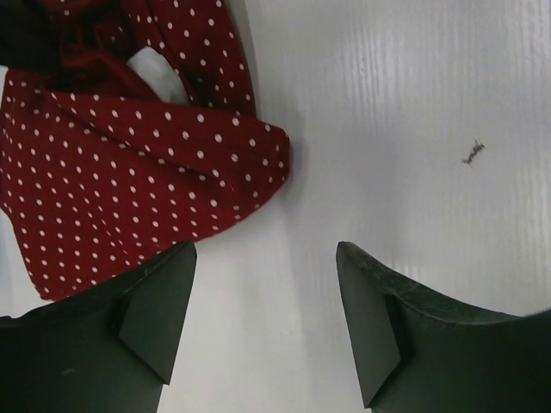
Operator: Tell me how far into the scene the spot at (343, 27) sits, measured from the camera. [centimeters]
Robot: 18.3
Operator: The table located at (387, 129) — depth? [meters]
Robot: 0.182
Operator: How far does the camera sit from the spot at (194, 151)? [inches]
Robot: 7.4
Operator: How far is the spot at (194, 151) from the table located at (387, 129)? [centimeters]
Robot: 10.7
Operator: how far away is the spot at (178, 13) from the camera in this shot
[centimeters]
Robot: 20.3
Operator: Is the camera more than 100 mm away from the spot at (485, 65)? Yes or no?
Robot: Yes.
